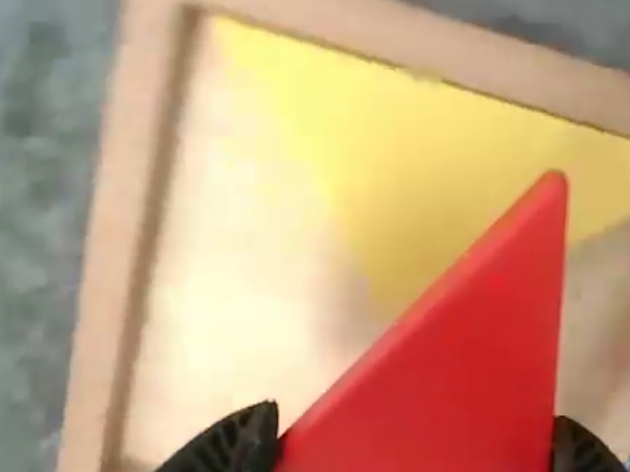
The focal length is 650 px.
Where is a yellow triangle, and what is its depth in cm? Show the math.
Pixel: (417, 159)
Endpoints: (400, 310), (465, 91)
Size in pixels = √((465 - 400)² + (310 - 91)²) = 228 px
Physical size ≈ 4.6 cm
Distance = focal length · physical size / size in pixels = 650 · 4.6 / 228 = 13.1 cm
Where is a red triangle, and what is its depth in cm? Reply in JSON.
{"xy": [417, 456], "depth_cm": 11.8}
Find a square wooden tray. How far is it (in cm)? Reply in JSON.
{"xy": [170, 355], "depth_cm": 15.0}
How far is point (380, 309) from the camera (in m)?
0.144
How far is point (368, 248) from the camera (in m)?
0.136
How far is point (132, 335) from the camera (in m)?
0.149
